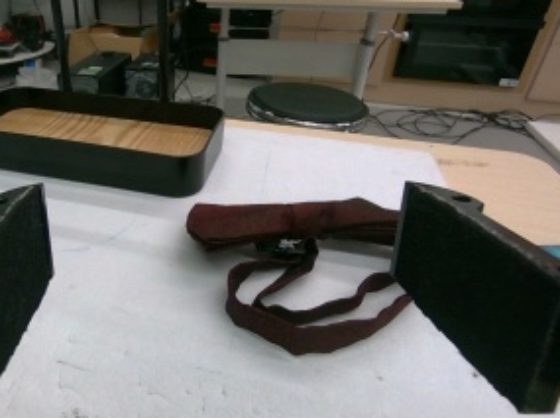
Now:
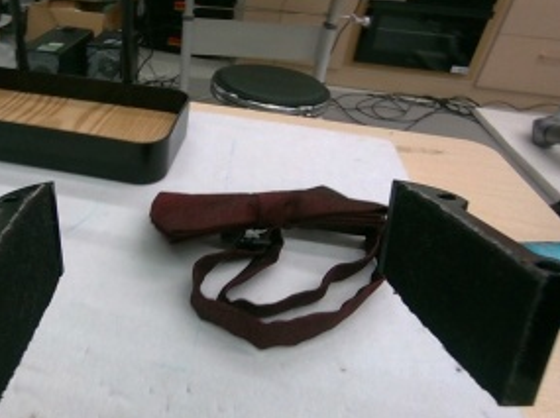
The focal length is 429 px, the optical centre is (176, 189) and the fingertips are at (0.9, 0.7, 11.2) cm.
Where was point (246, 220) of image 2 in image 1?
[280, 229]
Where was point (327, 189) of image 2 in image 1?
[362, 200]
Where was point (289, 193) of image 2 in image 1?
[324, 204]
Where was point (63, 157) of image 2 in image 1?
[105, 172]
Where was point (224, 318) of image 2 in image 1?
[259, 324]
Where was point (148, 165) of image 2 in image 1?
[185, 178]
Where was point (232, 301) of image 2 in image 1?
[267, 307]
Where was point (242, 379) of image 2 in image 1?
[277, 384]
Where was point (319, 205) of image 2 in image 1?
[353, 215]
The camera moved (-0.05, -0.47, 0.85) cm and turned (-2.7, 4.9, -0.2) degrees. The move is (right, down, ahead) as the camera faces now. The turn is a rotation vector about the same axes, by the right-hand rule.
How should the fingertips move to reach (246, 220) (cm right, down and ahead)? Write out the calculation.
Match in image 1: (280, 229)
Lens distortion: small, but the parallax is too slight for a reliable depth
Depth ≈ 20.9 cm
Right of the camera = (x - centre x) × depth / focal length = (246 - 176) × 20.9 / 429 = 3.4 cm
Down from the camera = (y - centre y) × depth / focal length = (220 - 189) × 20.9 / 429 = 1.5 cm
From the fingertips = (right, down, depth) - fingertips = (3.4, 1.5, 20.9) - (0.9, 0.7, 11.2) = (2.5, 0.8, 9.7) cm
Would closing now pinch that exact spot? no
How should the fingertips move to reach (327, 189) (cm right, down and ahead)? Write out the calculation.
Match in image 1: (362, 200)
Lens distortion: small
Without the rotation = (362, 200) rotated by (2.7, -4.9, 0.2) degrees = (320, 180)
Disparity in y = 180 - 189 = -9 px, too small to triangulate
Depth ≈ 22.9 cm
Right of the camera = (x - centre x) × depth / focal length = (327 - 176) × 22.9 / 429 = 8.1 cm
Down from the camera = (y - centre y) × depth / focal length = (189 - 189) × 22.9 / 429 = 0.0 cm
From the fingertips = (right, down, depth) - fingertips = (8.1, 0.0, 22.9) - (0.9, 0.7, 11.2) = (7.2, -0.7, 11.7) cm
Would closing now pinch that exact spot? no
